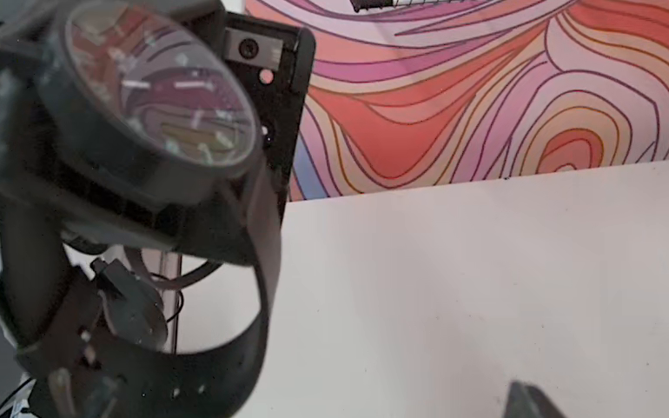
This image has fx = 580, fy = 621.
Depth to the spot at [246, 44], please.
=> Looks like 174 millimetres.
Depth to the spot at [485, 207], please.
=> Looks like 731 millimetres.
Depth to the spot at [469, 245], please.
=> Looks like 682 millimetres.
Depth to the spot at [591, 300], please.
=> Looks like 625 millimetres.
Depth to the spot at [657, 313], please.
=> Looks like 614 millimetres.
Depth to the spot at [531, 372], please.
=> Looks like 562 millimetres.
is the spot at [628, 326] closer than 1300 millimetres to the camera
Yes or no?
=> yes
